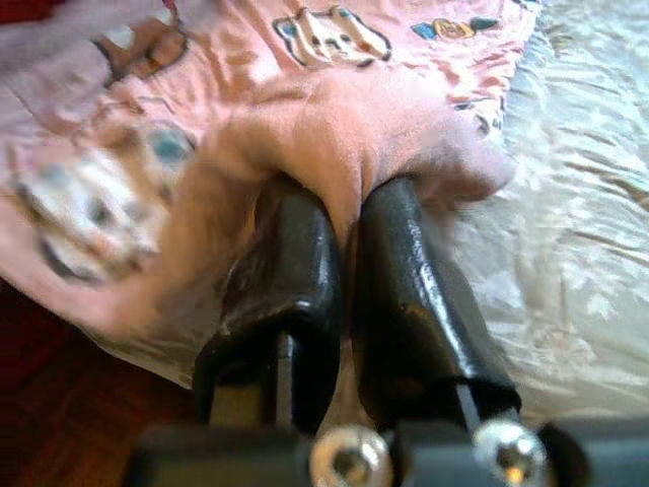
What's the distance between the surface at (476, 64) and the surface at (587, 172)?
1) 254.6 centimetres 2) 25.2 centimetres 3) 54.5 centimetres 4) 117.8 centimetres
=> 2
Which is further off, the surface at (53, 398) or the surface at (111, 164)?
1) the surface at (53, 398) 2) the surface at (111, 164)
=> 1
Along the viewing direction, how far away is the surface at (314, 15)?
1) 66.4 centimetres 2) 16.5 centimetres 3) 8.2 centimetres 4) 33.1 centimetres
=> 1
